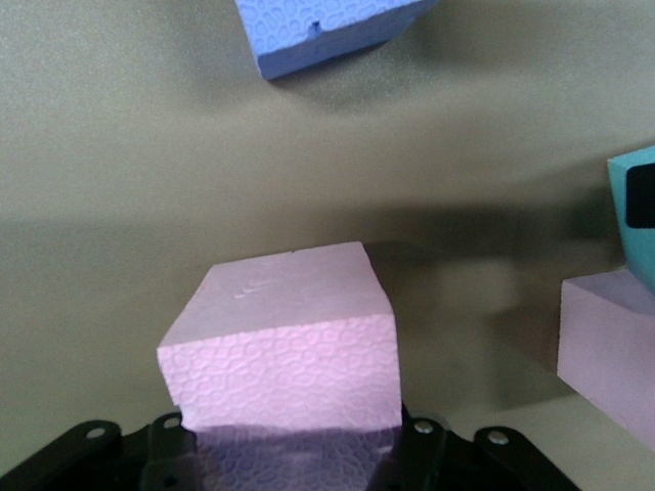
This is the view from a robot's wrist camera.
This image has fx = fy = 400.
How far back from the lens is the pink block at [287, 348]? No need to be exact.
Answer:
96 mm
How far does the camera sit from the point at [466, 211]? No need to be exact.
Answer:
191 mm
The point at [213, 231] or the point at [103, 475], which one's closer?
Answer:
The point at [103, 475]
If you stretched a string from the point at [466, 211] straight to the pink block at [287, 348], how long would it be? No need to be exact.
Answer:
129 mm
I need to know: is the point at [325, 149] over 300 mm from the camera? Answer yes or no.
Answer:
No
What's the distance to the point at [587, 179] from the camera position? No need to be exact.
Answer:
197 mm
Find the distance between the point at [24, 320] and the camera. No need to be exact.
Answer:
174 mm
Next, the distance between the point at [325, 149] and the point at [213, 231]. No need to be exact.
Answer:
61 mm
